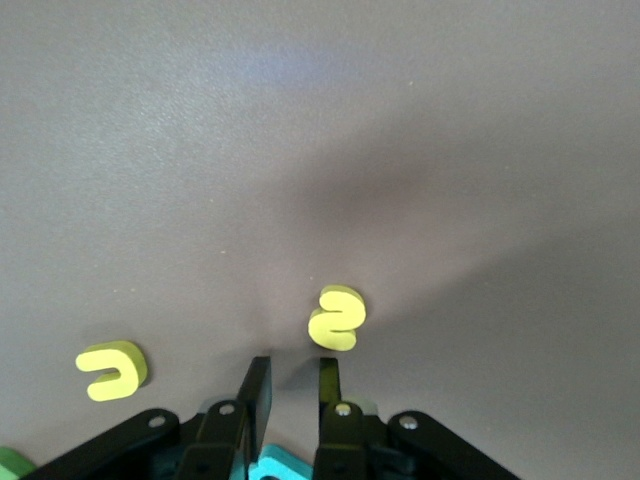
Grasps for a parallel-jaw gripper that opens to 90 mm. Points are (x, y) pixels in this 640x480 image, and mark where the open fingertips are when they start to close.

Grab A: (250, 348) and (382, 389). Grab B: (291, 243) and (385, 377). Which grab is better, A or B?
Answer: B

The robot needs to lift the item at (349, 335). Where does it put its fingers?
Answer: [[285, 299], [386, 328]]

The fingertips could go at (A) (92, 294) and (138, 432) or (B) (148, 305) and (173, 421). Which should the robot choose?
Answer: A

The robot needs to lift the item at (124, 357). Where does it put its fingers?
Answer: [[68, 374], [168, 357]]

